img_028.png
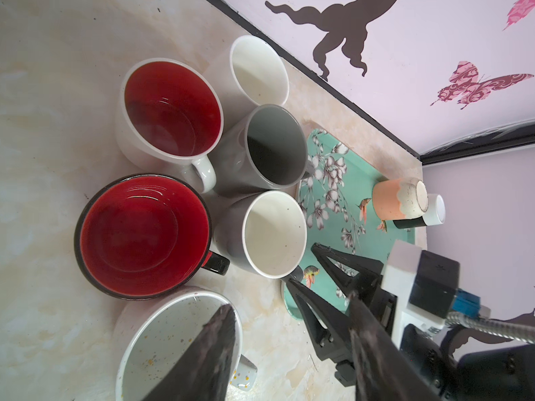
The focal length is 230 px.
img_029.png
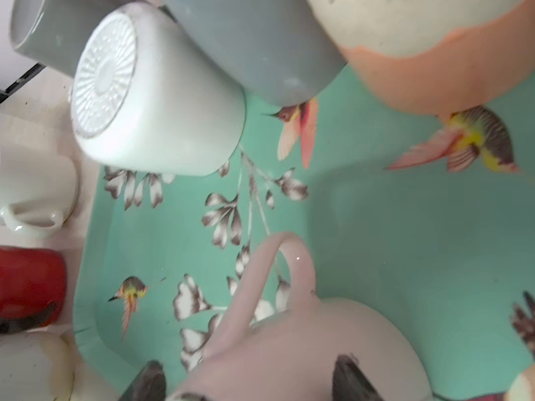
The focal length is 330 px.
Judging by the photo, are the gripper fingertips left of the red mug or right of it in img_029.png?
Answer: Right.
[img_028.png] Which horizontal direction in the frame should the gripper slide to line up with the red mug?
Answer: Left.
